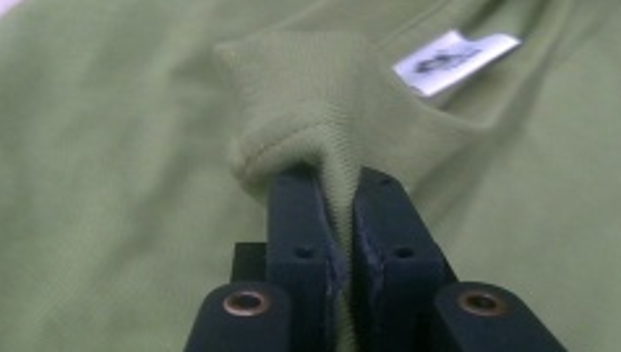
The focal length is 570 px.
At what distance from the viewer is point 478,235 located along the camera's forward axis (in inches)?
6.27

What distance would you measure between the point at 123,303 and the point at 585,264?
124 mm

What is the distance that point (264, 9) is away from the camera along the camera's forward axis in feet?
0.578

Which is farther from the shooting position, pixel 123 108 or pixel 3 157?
pixel 123 108

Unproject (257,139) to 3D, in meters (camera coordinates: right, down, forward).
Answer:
(-0.012, -0.008, 0.124)

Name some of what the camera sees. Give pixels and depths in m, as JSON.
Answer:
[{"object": "white neck label", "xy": [455, 61], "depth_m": 0.176}]

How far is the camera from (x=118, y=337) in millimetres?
111

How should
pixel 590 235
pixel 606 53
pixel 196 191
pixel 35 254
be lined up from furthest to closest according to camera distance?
1. pixel 606 53
2. pixel 590 235
3. pixel 196 191
4. pixel 35 254

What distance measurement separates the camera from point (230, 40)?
0.170 meters

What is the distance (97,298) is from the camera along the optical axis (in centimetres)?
11.7

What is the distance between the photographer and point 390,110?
15.0 cm

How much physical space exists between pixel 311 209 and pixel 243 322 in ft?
0.094

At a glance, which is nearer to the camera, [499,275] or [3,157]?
[3,157]

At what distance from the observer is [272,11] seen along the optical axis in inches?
6.94

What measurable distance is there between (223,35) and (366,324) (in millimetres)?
115

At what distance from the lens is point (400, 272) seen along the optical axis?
78mm

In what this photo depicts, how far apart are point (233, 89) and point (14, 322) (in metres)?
0.074

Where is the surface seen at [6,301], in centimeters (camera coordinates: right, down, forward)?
(-6.2, 2.6, 11.1)
